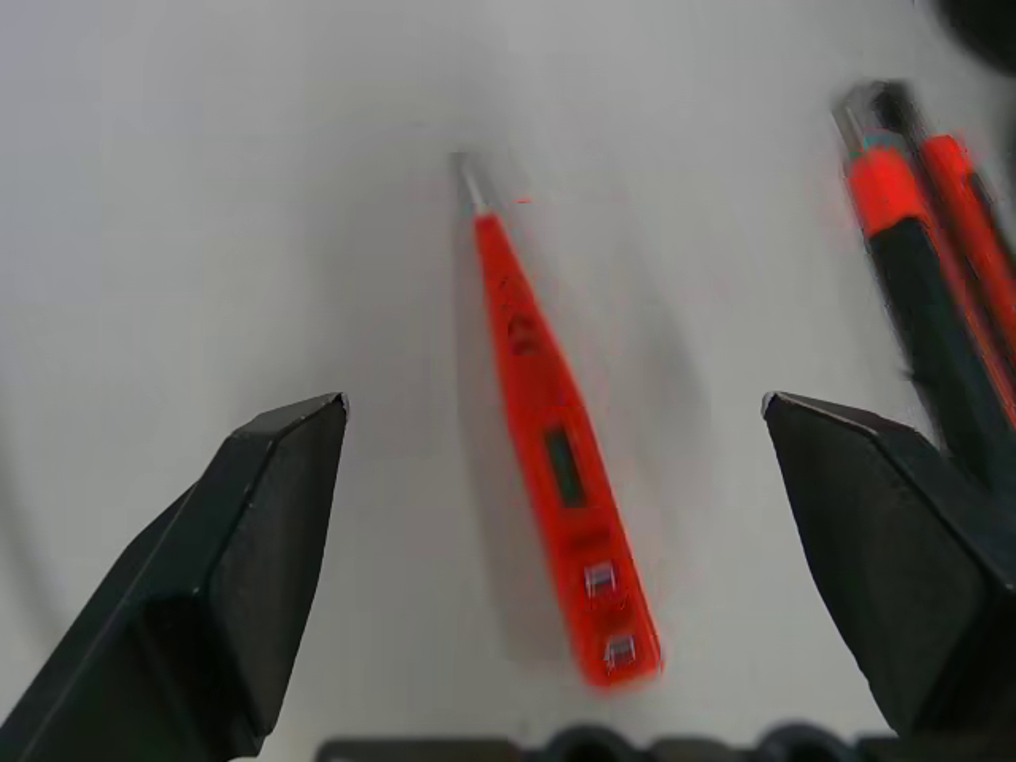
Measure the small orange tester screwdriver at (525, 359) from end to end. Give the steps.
Actual size ≈ 12.6 cm
Edge pixels: (462, 155), (626, 680)
Size in pixels = sqrt((626 - 462)^2 + (680 - 155)^2) = 550 px
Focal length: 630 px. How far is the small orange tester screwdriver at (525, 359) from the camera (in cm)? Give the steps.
Depth = focal length * actual size / size in pixels = 630 * 12.6 / 550 = 14.4 cm
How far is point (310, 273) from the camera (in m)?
0.144
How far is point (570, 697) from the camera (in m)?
0.134
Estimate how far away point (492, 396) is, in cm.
14.5
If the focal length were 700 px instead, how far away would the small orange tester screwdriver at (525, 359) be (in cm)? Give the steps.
Depth = focal length * actual size / size in pixels = 700 * 12.6 / 550 = 16.0 cm
